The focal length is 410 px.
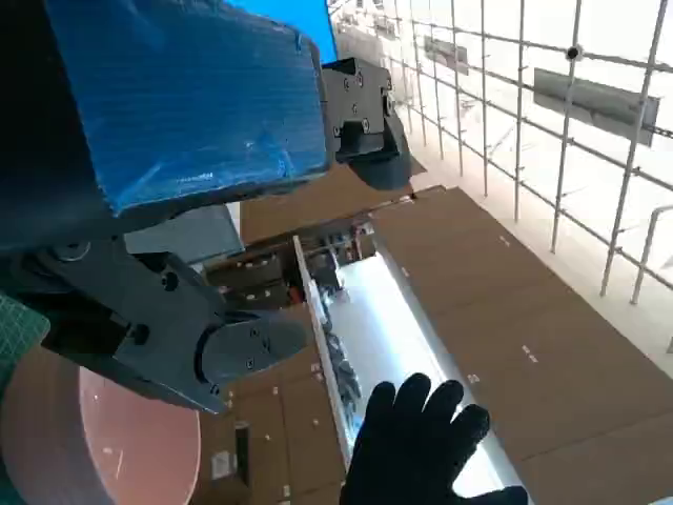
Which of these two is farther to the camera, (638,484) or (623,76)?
(623,76)

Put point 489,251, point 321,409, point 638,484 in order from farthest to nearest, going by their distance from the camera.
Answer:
point 489,251 > point 321,409 > point 638,484

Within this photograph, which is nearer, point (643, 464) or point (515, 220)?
point (643, 464)

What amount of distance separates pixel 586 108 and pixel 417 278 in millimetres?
1522

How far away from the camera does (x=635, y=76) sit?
7.377ft

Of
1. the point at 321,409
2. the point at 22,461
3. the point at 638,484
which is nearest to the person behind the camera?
the point at 22,461

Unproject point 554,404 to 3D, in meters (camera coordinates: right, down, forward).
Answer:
(1.047, 0.712, 1.949)

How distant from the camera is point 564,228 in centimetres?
314.9

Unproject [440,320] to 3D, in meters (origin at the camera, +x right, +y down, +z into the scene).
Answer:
(0.639, 0.397, 2.511)

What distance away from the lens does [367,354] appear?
281.8 centimetres

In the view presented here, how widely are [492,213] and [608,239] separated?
102.8 centimetres

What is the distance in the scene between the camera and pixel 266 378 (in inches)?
97.51

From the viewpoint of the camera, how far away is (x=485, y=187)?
3904mm

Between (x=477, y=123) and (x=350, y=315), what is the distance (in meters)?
2.25

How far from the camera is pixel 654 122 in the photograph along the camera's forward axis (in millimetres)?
2216

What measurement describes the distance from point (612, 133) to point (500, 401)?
68.89 inches

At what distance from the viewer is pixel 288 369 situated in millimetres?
2504

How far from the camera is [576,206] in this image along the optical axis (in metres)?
2.96

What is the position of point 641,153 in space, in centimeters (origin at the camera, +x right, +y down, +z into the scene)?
(176.7, -58.7, 235.0)

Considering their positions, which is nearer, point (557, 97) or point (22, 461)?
point (22, 461)

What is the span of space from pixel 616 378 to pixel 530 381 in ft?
1.27

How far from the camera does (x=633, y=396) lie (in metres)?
1.89

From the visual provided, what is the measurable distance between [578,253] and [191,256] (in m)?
2.91
